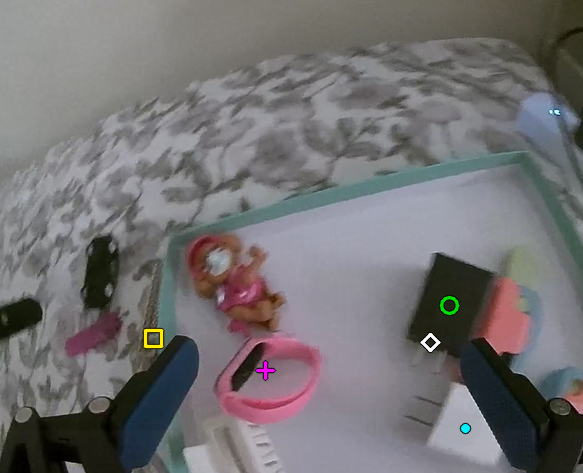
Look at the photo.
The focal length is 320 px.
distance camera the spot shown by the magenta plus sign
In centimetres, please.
19.2 cm
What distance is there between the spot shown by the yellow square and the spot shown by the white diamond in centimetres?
19.3 cm
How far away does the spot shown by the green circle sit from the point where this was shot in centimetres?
15.5 cm
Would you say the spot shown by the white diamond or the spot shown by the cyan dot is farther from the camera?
the spot shown by the white diamond
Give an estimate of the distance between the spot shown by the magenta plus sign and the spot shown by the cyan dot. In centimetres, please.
12.7 cm
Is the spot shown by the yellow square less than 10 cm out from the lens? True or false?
false
